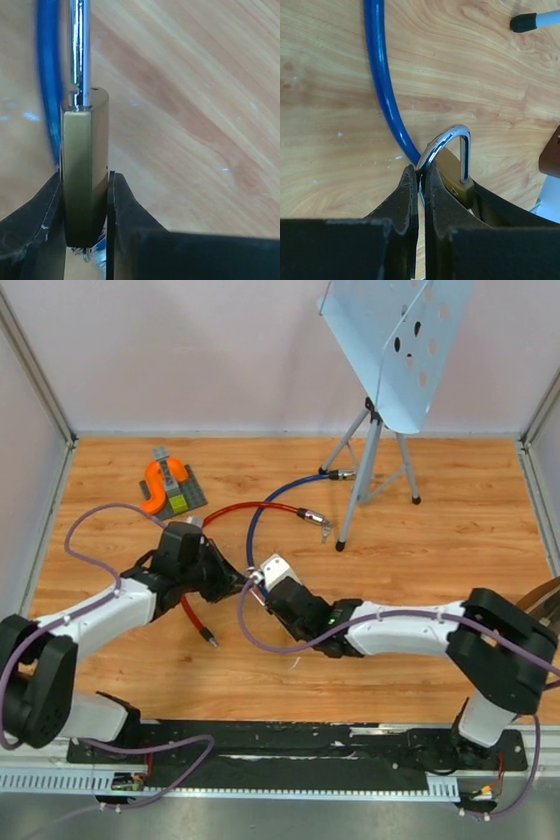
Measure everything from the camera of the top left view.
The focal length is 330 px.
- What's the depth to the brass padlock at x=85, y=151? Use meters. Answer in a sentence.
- The camera is separated from the brass padlock at x=85, y=151 by 0.106 meters.
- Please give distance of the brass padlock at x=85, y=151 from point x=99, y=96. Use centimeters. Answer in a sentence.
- Point x=99, y=96 lies at a distance from the brass padlock at x=85, y=151 of about 2.1 centimeters.
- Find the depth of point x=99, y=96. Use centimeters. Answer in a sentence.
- Along the camera's viewing axis, point x=99, y=96 is 11.4 centimeters out.
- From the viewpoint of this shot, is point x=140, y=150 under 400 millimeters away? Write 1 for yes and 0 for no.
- 1
